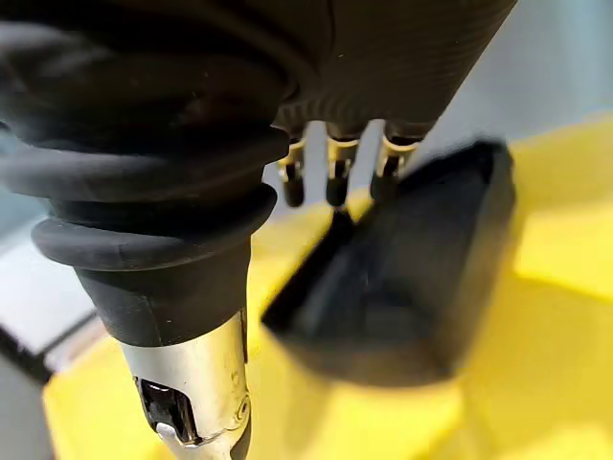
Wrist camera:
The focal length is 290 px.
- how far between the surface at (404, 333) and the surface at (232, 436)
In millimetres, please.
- ~95 millimetres
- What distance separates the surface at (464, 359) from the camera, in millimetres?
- Around 139 millimetres.
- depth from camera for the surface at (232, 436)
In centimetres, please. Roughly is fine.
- 9 centimetres or so.
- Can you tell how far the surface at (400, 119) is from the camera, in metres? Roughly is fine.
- The depth is 0.08 metres.
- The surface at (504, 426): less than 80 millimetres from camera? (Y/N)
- N
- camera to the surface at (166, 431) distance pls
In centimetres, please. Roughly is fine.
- Roughly 8 centimetres from the viewpoint.
